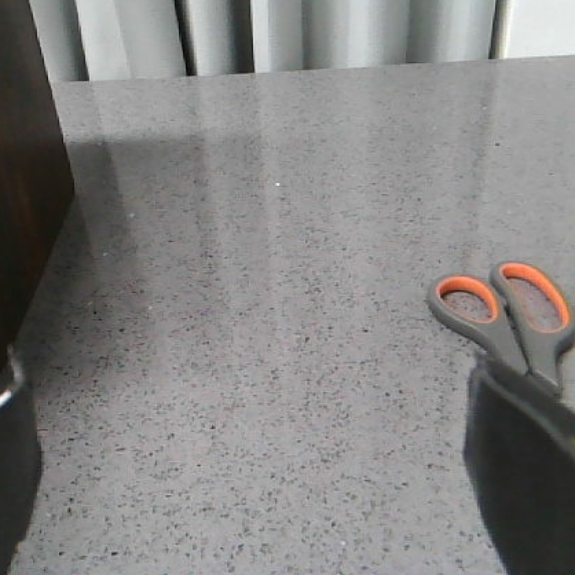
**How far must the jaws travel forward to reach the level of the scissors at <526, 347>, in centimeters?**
Roughly 21.7 cm.

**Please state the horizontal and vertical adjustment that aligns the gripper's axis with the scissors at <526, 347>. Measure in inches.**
Right by 5.9 in and down by 4.5 in.

